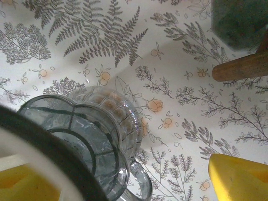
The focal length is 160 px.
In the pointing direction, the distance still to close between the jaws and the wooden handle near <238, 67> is 7.1 cm.
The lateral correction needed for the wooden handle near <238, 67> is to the right.
